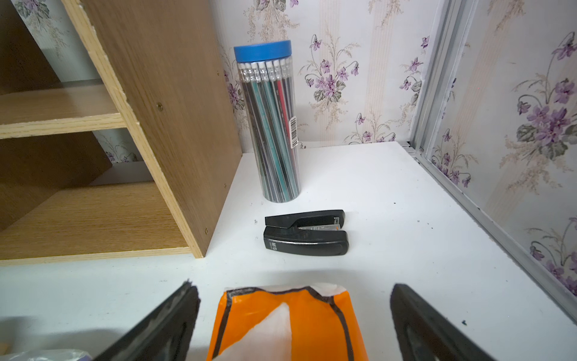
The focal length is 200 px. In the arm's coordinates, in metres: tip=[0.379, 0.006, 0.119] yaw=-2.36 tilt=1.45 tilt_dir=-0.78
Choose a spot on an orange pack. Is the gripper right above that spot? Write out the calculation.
Orange pack: at (283, 324)
Going straight down, the gripper lands at: (295, 334)
Offset right in the picture ≈ -0.007 m
Offset up in the picture ≈ 0.003 m
Picture right, in the arm's axes = (cos(yaw), sin(yaw)) = (cos(-2.36), sin(-2.36)) = (-0.710, -0.704)
Picture up, in the arm's axes = (-sin(yaw), cos(yaw)) = (0.704, -0.710)
Move = offset right × picture right + offset up × picture up = -0.007 × (-0.710, -0.704) + 0.003 × (0.704, -0.710) = (0.007, 0.003) m
Goal = tip + move = (0.379, 0.006) + (0.007, 0.003) = (0.386, 0.009) m
Distance to move = √(0.007² + 0.003²) = 0.008 m
Lined up (within 0.02 m)? 0.008 < 0.02, so yes
